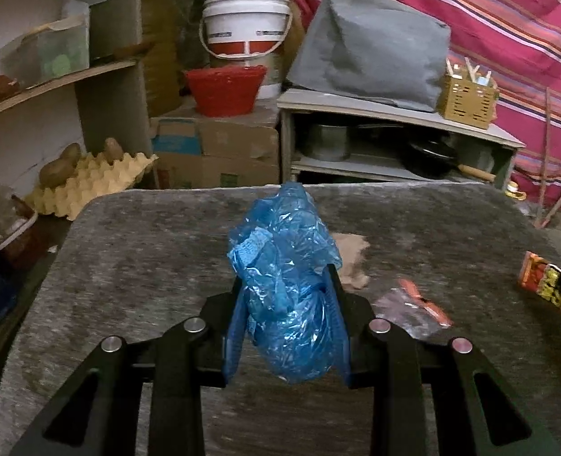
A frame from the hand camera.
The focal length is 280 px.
How far away from the viewer does the spot at pixel (322, 261) sit (m)? Answer in a sentence. I'd estimate 0.118 m.
Determine whether the spot at pixel (292, 413) is located at a distance greater than 0.09 m from the camera. Yes or no? Yes
Checking: how far is the spot at pixel (292, 413) from the spot at pixel (175, 356) (m)? Answer in a sentence. It comes to 0.146 m.
Need the closer of the spot at pixel (475, 23) and the spot at pixel (147, 361) to the camera. Answer in a sentence. Pretty sure it's the spot at pixel (147, 361).
depth of the spot at pixel (141, 332)
(Unit: m) Answer in a sentence. It's about 0.210 m away.
Where along the depth axis is the spot at pixel (175, 356), counting from the camera (m)? Tell me briefly. Roughly 0.064 m.
How far is the spot at pixel (316, 191) to the spot at pixel (141, 332) (m)? Tell me briefly. About 0.278 m, straight-line.
